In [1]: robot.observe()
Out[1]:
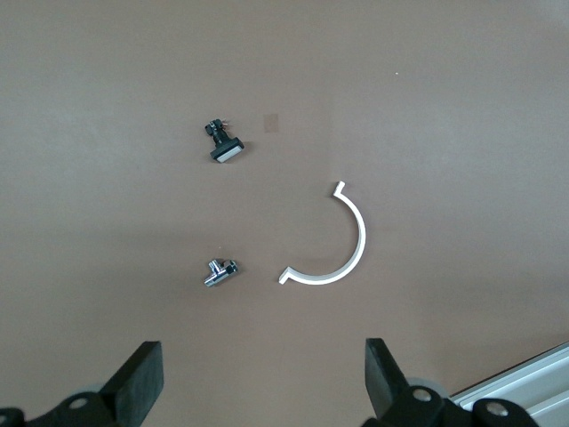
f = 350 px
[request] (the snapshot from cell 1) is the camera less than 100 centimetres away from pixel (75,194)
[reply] yes
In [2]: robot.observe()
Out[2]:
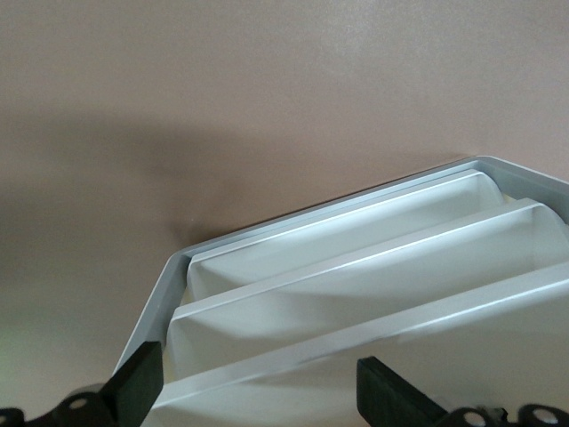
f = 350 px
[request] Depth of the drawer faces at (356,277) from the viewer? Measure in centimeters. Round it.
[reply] Approximately 22 centimetres.
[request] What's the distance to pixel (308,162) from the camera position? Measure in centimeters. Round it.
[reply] It's about 28 centimetres away.
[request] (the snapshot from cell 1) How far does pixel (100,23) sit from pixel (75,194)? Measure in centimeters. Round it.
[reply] approx 28 centimetres
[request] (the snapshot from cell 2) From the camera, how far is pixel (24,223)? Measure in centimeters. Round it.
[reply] I'd say 29 centimetres.
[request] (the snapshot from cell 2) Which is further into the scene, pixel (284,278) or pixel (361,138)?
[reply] Pixel (361,138) is more distant.
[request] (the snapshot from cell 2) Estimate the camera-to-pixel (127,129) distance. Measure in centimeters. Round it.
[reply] That's 26 centimetres.
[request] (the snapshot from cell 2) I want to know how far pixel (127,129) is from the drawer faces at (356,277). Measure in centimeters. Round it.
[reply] Best guess: 20 centimetres.
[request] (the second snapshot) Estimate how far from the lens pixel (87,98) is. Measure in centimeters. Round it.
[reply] It's about 25 centimetres away.
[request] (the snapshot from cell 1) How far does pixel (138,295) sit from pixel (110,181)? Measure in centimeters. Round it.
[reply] ~20 centimetres
